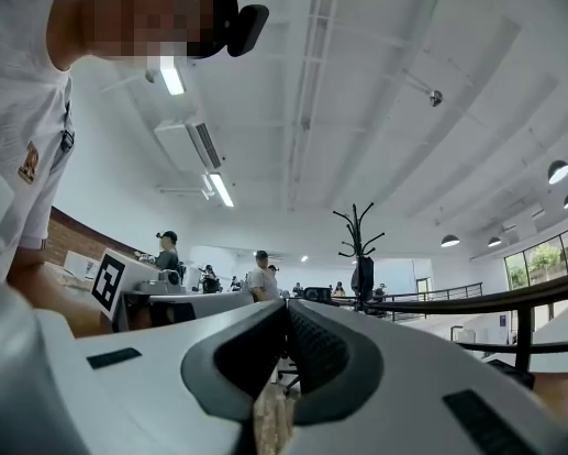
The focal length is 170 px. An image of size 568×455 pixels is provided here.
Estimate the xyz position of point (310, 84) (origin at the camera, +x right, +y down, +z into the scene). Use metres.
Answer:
(0.366, -1.993, 1.860)

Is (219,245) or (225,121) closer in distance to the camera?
(225,121)

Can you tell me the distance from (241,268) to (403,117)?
5.143 m

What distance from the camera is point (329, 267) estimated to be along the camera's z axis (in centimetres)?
459.3

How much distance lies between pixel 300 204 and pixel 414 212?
3790 millimetres

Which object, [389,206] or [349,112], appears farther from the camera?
[389,206]

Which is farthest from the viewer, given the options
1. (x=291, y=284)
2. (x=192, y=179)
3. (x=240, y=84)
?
(x=291, y=284)

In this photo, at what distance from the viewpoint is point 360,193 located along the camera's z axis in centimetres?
427.8

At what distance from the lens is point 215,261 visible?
4604 millimetres

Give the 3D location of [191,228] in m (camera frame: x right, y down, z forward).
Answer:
(-2.777, 0.034, 4.669)

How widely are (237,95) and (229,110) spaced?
323 mm

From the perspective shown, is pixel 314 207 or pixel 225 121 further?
pixel 314 207

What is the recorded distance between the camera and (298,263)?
465.4 centimetres

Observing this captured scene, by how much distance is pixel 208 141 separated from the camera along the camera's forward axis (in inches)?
85.25

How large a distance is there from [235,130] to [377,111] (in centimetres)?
248.4

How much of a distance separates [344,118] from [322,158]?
98.8cm

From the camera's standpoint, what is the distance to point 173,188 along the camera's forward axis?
343.7cm

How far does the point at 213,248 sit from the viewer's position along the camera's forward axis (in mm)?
4659

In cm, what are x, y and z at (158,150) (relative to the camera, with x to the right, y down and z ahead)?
(-248.2, -150.5, 265.4)

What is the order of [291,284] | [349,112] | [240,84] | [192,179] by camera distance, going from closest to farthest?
[240,84] → [349,112] → [192,179] → [291,284]

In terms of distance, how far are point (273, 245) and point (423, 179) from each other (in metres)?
4.343

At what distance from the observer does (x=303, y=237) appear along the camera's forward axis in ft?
15.335

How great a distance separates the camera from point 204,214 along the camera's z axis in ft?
15.679
